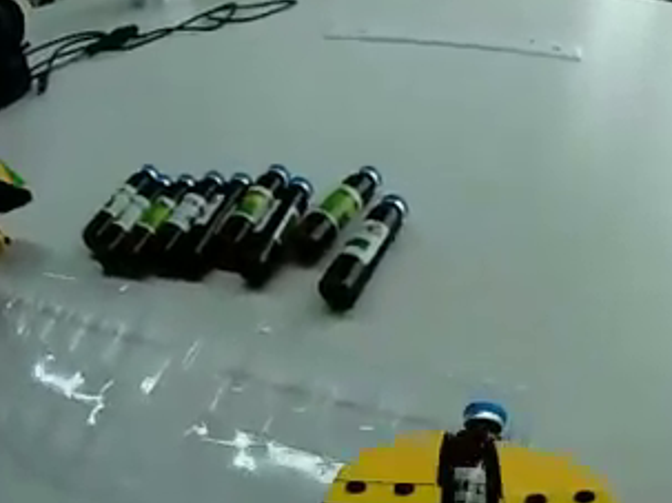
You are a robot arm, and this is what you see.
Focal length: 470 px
1. I'm wondering how far the surface at 633,180 is from the surface at 273,295. Measure in cm.
23.3
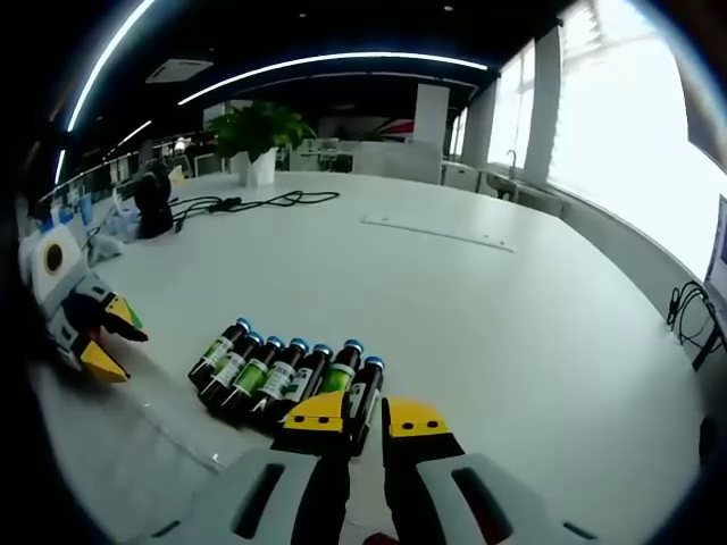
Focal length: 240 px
2. I'm wondering how far the surface at 544,243 is from the surface at 452,219. Measure in cm.
24.0
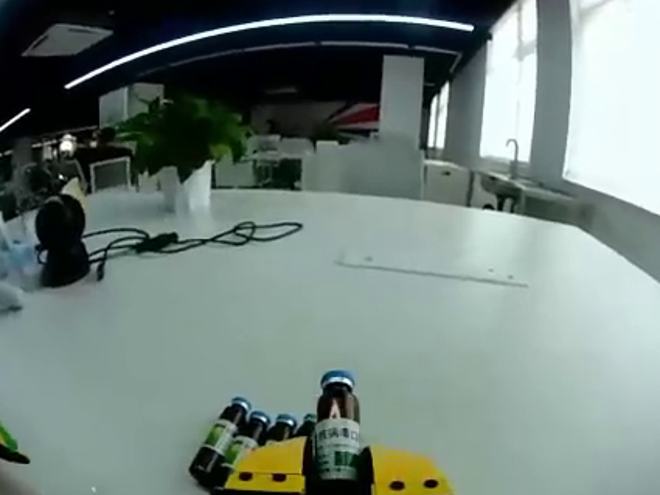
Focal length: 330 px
3. I'm wondering how far the surface at 566,256 is from the surface at 483,415. Measure in cm.
56.6
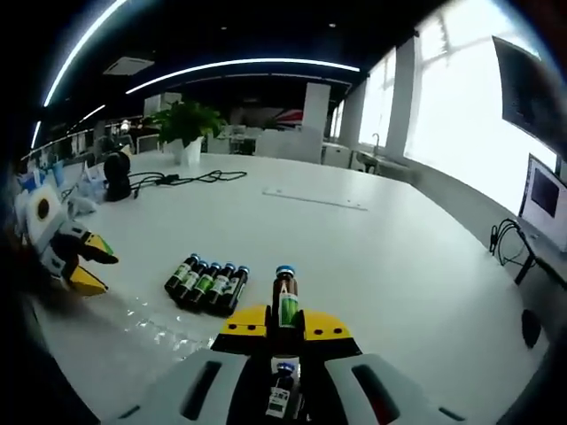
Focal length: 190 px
4. I'm wondering how far the surface at 326,188 is from the surface at 336,297. Measure in cm.
46.1
